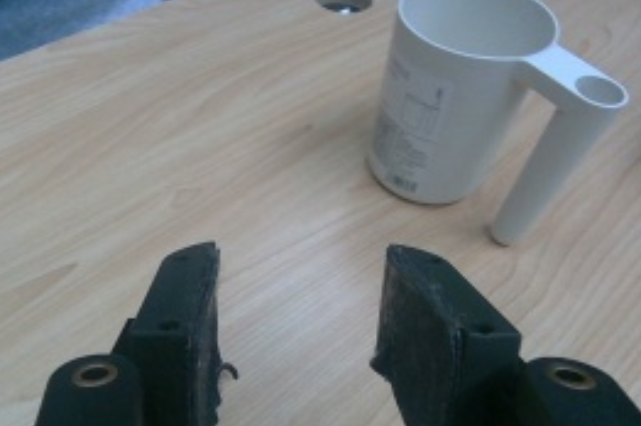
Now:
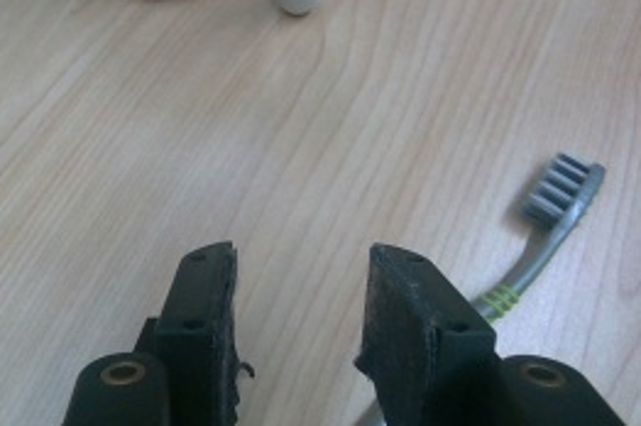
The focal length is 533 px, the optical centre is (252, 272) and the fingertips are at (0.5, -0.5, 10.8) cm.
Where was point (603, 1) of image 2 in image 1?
out of view
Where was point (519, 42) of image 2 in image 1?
out of view
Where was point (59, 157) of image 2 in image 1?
[316, 273]
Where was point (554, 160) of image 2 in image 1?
out of view
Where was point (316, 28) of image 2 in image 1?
[512, 257]
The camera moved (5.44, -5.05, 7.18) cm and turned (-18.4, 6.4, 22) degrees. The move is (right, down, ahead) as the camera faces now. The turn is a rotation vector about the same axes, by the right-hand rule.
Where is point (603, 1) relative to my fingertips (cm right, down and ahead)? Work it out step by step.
In image 1: out of view, so can't triangulate
Depth ≈ 20.5 cm
Right of the camera ≈ 13.7 cm
Down from the camera ≈ -10.6 cm
From the fingertips = (right, down, depth) - fingertips = (13.7, -10.6, 20.5) - (0.5, -0.5, 10.8) = (13.2, -10.1, 9.7) cm
Is that point where the fingertips would close? no
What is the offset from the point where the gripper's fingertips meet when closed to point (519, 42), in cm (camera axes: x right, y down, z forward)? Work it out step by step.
In image 1: out of view, so can't triangulate
Depth ≈ 20.1 cm
Right of the camera = (x - centre x) * depth / focal length = (519 - 252) * 20.1 / 533 = 10.1 cm
Down from the camera = (y - centre y) * depth / focal length = (42 - 272) * 20.1 / 533 = -8.7 cm
From the fingertips = (right, down, depth) - fingertips = (10.1, -8.7, 20.1) - (0.5, -0.5, 10.8) = (9.6, -8.2, 9.3) cm
Is that point where the fingertips would close? no
